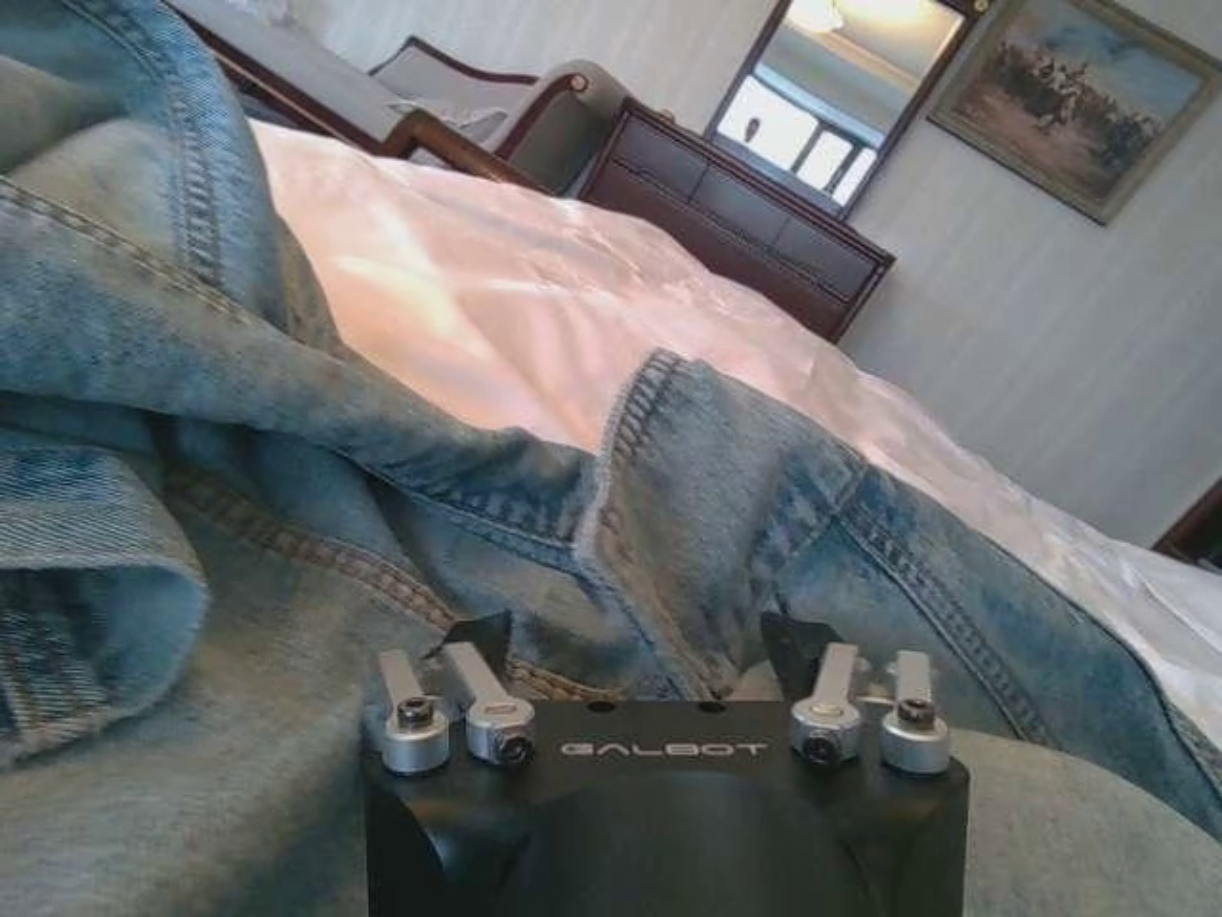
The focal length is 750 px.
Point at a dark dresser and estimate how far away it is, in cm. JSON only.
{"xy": [760, 237], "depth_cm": 277.2}
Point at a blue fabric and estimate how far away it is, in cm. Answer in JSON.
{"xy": [239, 514], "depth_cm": 20.2}
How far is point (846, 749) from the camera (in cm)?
11.8
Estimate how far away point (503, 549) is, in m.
0.25
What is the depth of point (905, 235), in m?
3.07
